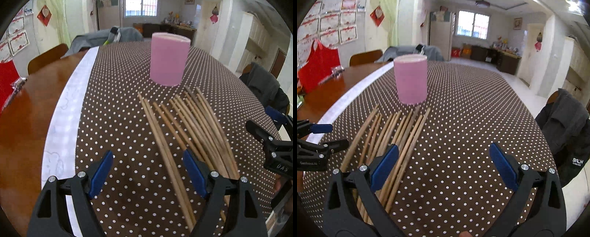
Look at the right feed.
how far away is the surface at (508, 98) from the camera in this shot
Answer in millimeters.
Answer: 354 mm
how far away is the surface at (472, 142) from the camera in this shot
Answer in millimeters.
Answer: 203 mm
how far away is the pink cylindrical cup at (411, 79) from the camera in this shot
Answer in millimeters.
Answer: 235 mm
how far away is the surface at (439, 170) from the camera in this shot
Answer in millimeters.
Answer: 155 mm
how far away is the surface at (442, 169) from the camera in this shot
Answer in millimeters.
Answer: 157 mm
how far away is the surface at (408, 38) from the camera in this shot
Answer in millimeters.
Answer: 1807 mm
